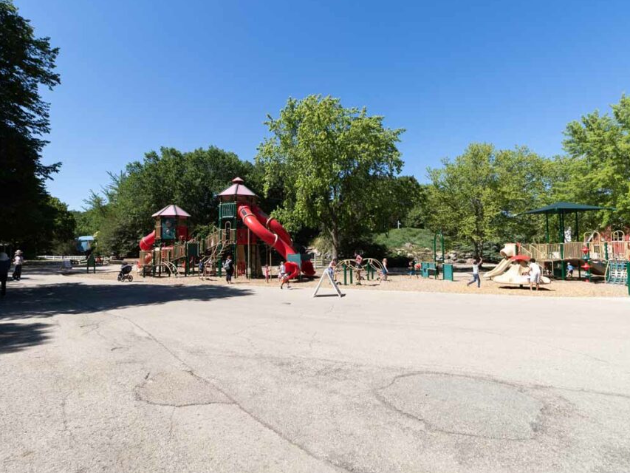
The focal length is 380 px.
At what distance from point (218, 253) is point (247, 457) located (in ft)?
76.3

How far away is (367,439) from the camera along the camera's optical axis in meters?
3.46

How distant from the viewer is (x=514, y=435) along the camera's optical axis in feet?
11.7

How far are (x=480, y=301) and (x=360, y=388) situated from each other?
1038 centimetres

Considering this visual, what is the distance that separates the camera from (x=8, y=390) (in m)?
4.50

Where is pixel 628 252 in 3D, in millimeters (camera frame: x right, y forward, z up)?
(16996, 21917, -870)

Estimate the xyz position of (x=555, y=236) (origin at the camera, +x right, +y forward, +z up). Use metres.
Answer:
(21.61, 36.02, 0.03)

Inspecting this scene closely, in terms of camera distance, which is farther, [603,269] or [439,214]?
[439,214]

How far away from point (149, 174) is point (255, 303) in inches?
1559

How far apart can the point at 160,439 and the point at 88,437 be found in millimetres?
687

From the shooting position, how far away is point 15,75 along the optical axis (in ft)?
46.3

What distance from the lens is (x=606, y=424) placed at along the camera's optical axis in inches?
151

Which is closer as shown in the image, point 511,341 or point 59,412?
point 59,412

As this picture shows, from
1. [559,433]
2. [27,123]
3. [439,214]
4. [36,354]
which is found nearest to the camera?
[559,433]

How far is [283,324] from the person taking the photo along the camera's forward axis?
8.96 m

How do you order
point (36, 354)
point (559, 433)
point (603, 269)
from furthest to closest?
point (603, 269) → point (36, 354) → point (559, 433)

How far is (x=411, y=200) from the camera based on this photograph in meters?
32.3

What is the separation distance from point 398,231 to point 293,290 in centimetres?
3608

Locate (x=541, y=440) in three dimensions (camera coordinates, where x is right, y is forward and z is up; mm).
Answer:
(1990, 3503, -1799)

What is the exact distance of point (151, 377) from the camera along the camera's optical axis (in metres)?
5.03

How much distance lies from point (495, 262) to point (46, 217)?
41.7 m

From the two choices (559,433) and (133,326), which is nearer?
(559,433)

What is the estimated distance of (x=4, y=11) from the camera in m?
14.3
